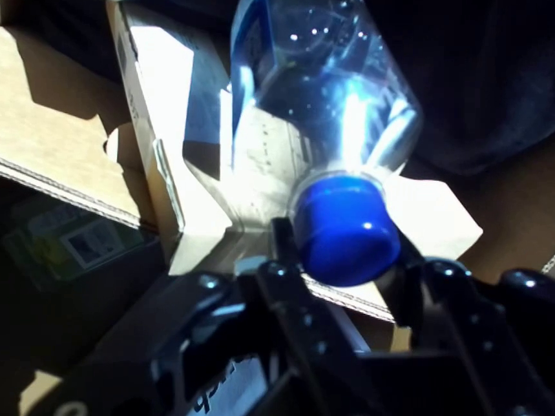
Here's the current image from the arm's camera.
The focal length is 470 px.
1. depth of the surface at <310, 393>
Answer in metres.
Approximately 0.077 m.
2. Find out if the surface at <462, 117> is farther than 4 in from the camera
Yes.
